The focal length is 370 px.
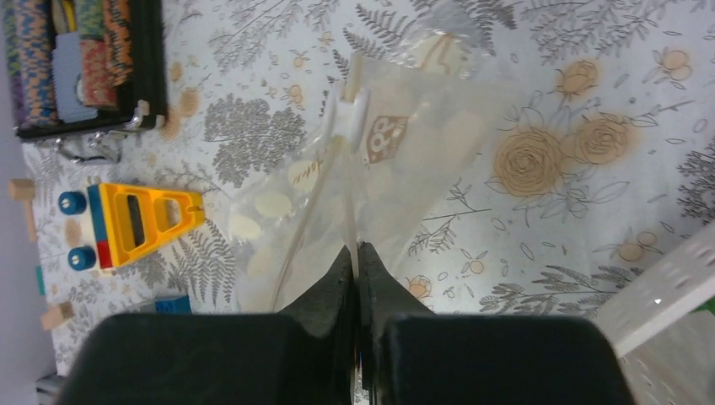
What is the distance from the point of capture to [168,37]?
388 millimetres

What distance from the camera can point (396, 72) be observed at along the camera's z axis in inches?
10.56

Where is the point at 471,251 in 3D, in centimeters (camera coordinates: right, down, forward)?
(7.7, 3.1, 25.4)

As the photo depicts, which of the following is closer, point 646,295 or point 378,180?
point 646,295

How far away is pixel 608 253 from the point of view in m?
0.215

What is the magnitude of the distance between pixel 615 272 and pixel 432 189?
0.122 m

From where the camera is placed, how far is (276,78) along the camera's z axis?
0.323 meters

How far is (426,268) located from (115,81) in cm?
36.3

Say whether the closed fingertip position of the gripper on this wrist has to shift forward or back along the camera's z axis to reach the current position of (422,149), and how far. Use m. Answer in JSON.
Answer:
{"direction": "forward", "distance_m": 0.115}

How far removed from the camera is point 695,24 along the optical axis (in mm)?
189

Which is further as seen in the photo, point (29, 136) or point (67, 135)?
point (29, 136)

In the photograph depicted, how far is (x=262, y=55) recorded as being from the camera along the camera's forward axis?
12.95 inches

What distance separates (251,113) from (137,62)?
0.468 feet

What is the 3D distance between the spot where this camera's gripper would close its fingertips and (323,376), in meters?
0.097

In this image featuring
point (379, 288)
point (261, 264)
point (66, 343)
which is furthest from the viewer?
point (66, 343)

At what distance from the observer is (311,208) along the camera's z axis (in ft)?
1.030

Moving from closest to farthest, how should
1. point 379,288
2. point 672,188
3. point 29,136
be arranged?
point 379,288
point 672,188
point 29,136

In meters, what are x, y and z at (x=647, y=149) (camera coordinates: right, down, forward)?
(0.161, -0.032, 0.202)

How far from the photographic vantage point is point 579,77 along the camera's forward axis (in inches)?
8.45

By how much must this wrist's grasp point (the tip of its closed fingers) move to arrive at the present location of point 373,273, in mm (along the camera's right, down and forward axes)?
(5, 1, -44)

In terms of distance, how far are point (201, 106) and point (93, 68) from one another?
0.132 metres

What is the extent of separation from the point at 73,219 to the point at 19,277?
0.229 meters

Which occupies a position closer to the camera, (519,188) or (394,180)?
(519,188)

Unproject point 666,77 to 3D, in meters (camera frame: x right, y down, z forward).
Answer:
(0.166, -0.070, 0.196)

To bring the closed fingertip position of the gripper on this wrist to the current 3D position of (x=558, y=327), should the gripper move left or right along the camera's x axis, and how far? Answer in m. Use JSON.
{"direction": "right", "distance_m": 0.019}

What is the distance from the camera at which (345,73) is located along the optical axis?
290mm

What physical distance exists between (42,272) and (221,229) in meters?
0.442
